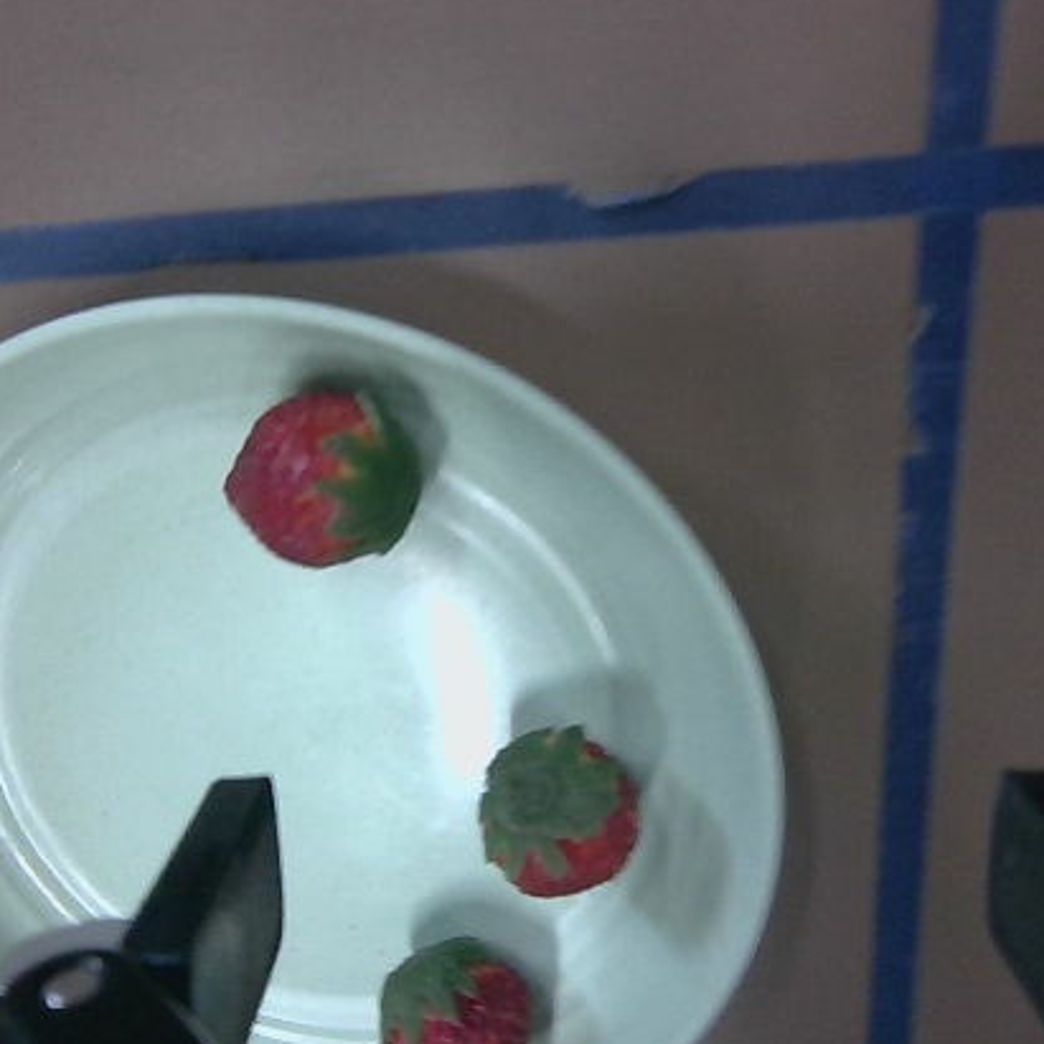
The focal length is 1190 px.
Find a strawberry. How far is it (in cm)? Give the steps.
Pixel: (562, 798)
Endpoints: (551, 731), (567, 893)
Apparent size = √((567 - 551)² + (893 - 731)²) = 163 px
Actual size ≈ 3.1 cm
Distance = focal length · actual size / apparent size = 1190 · 3.1 / 163 = 22.6 cm
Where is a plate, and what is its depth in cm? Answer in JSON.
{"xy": [59, 643], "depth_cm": 24.9}
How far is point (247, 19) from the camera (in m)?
0.203
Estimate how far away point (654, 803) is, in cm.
23.6
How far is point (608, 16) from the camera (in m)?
0.195
